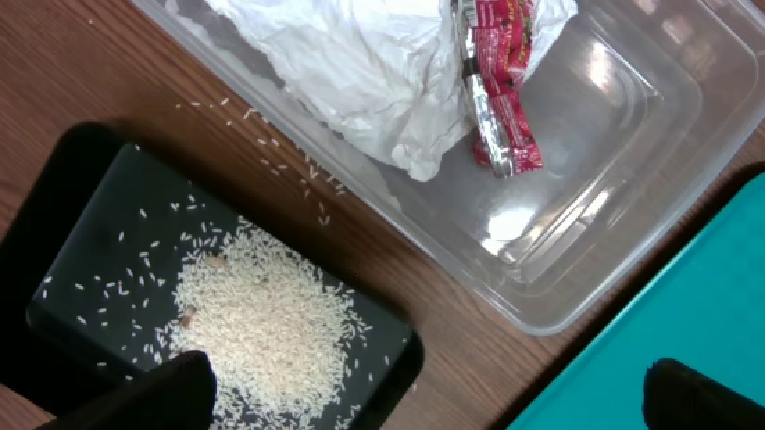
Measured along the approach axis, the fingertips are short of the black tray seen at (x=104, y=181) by 8.9 inches.
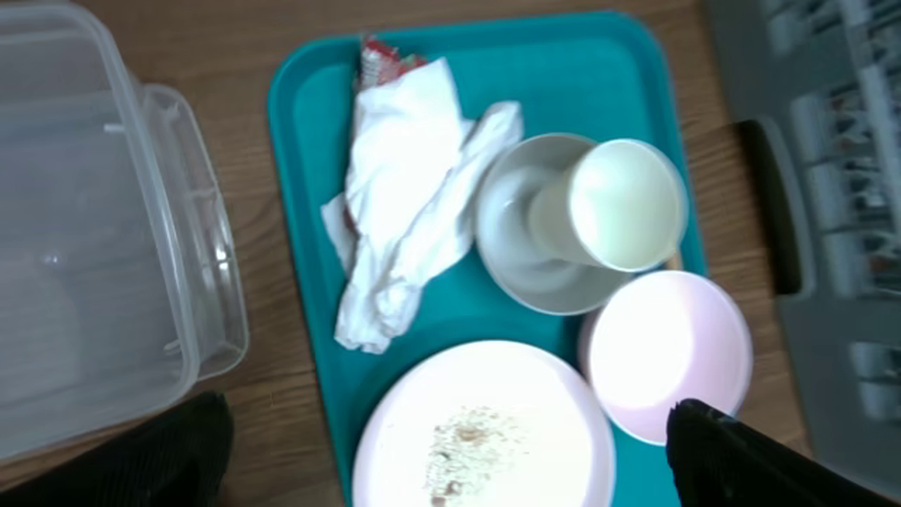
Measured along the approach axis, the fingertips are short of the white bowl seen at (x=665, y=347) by 8.8 inches.
